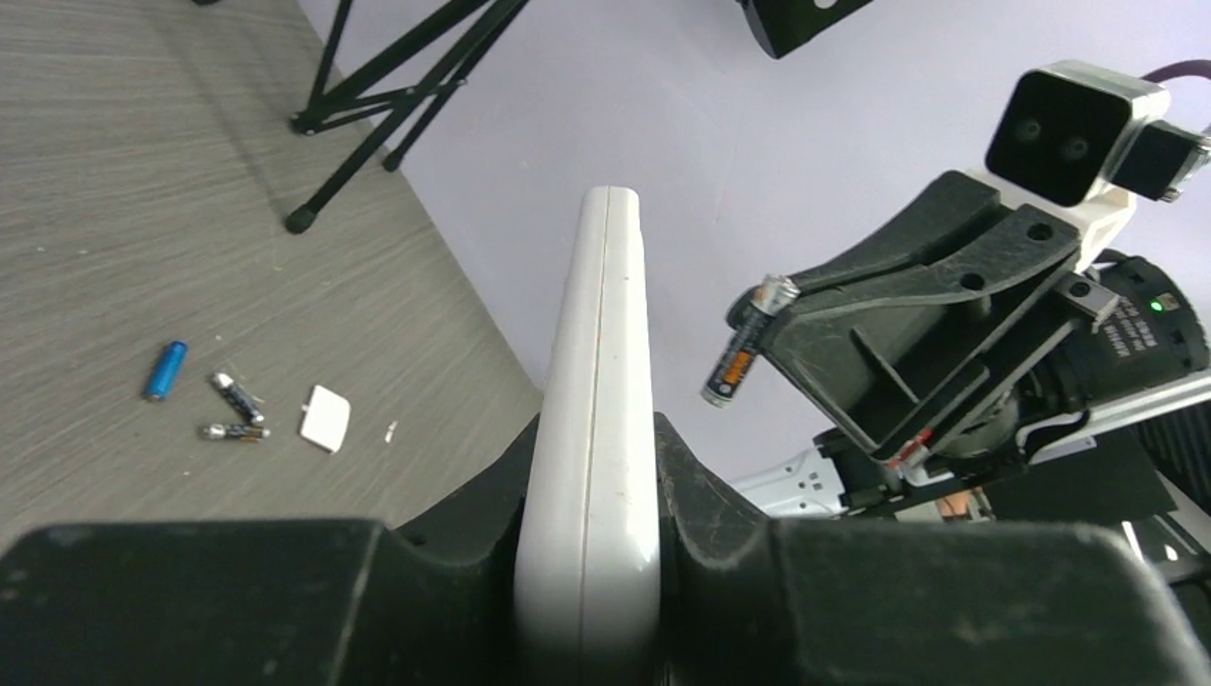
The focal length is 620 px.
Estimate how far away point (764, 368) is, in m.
0.816
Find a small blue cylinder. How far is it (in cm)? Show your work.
Pixel: (170, 363)
Opposite edges: (152, 399), (181, 341)
Size in pixels = √((181 - 152)² + (399 - 341)²) = 65 px
True size ≈ 4.3 cm
Depth = focal length · true size / size in pixels = 620 · 4.3 / 65 = 41.0 cm
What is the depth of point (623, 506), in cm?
7.5
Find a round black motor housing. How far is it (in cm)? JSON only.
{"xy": [1146, 349], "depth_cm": 25.7}
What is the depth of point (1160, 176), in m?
0.214
